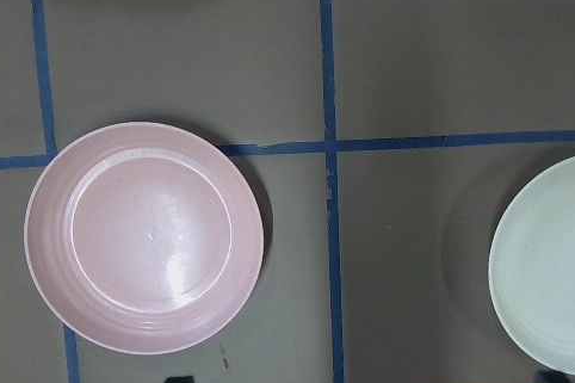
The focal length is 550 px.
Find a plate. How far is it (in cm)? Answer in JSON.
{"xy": [143, 238], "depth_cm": 49.6}
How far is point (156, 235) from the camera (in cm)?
49.6
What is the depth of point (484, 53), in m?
0.48
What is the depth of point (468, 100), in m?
0.49
